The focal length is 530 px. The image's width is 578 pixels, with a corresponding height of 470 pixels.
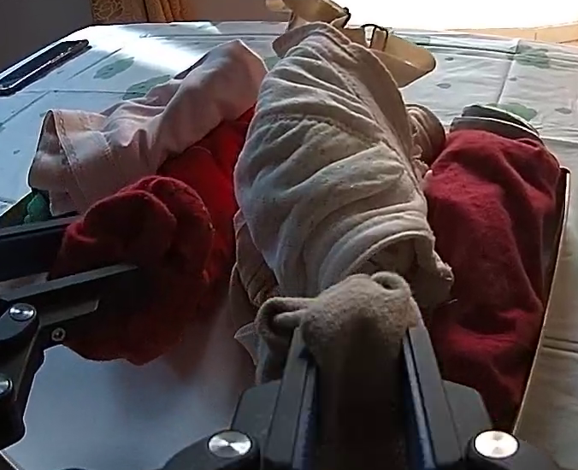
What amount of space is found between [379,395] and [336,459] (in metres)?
0.02

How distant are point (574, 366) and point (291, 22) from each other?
21.1cm

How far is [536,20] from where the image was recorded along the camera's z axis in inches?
97.83

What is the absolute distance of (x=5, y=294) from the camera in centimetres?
13.9

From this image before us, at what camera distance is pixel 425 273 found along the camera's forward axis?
16.5cm

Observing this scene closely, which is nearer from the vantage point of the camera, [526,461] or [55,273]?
[526,461]

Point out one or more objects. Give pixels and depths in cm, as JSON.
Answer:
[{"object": "beige garment", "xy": [358, 390], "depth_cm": 10.5}]

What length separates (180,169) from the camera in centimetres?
26.2

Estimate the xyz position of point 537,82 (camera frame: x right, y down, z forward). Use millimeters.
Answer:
(212, -131, 403)

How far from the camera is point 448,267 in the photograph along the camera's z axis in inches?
6.97

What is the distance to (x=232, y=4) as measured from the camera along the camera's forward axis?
45.93 inches

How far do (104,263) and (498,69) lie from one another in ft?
1.31

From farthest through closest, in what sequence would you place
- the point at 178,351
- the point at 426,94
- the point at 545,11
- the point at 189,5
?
the point at 545,11 → the point at 189,5 → the point at 426,94 → the point at 178,351

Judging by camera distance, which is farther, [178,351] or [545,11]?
[545,11]

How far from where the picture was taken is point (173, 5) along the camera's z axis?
3.632 ft

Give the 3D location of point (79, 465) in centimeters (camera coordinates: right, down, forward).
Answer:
(-9.0, 9.6, 19.4)

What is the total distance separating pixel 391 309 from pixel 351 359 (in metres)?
0.01

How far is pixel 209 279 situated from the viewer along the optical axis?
0.19 m
